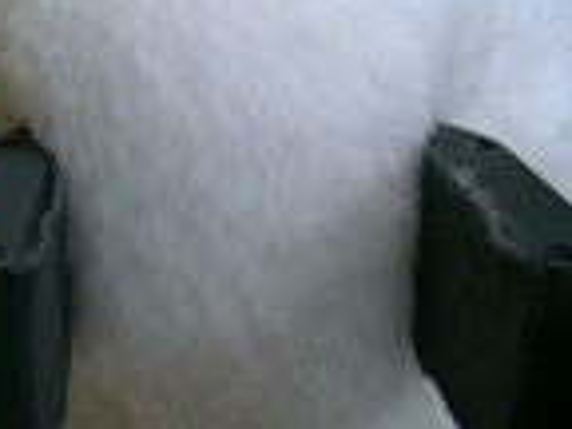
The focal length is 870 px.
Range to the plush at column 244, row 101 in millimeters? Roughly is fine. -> 87
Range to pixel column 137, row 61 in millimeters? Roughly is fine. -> 87
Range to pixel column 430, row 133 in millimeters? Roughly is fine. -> 97
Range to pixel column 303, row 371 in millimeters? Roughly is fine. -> 94
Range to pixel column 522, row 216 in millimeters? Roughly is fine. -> 81
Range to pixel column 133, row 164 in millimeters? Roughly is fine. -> 87
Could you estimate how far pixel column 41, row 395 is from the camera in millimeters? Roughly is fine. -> 78
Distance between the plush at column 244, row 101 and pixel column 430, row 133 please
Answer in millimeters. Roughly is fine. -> 22
